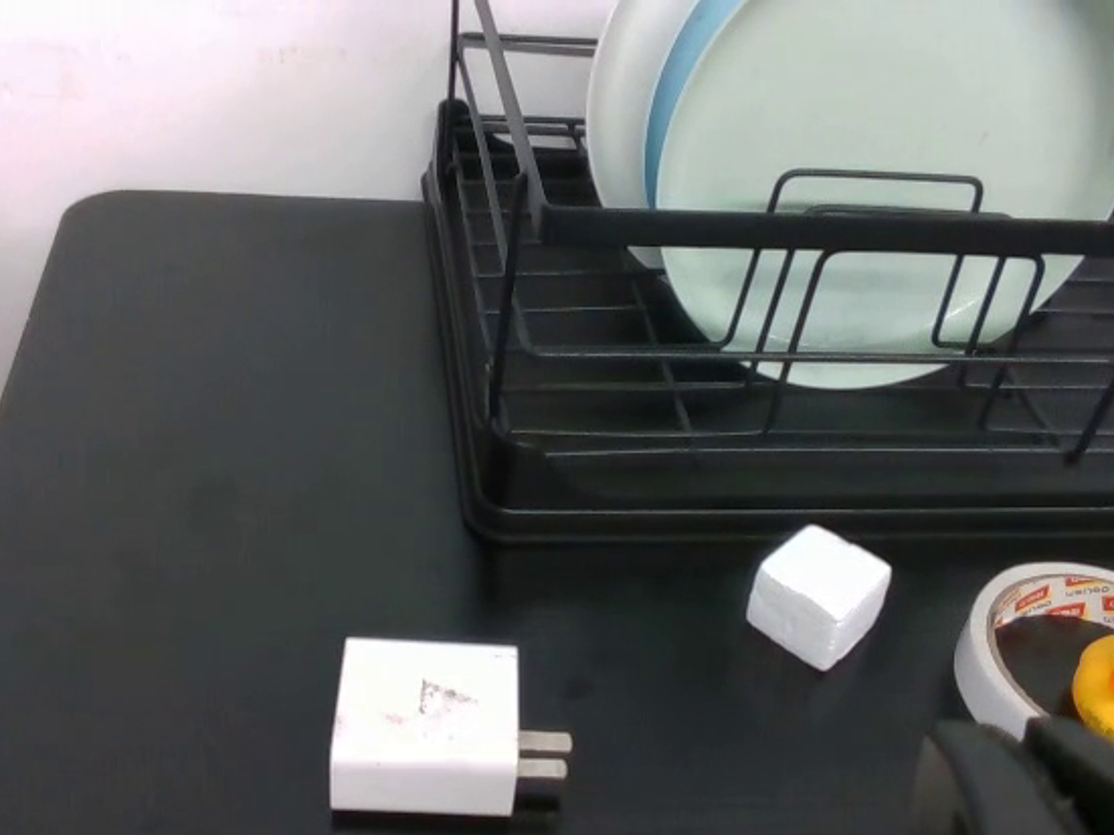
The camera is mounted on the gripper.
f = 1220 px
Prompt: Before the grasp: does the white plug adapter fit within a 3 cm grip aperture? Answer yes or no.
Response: no

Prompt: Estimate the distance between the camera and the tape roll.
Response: From the viewpoint of this photo, the tape roll is 44.0 cm away.

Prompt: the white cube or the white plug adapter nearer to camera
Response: In the comparison between the white cube and the white plug adapter, the closer to the camera is the white plug adapter.

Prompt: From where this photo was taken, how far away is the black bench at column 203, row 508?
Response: The black bench sits 44.6 cm from the camera.

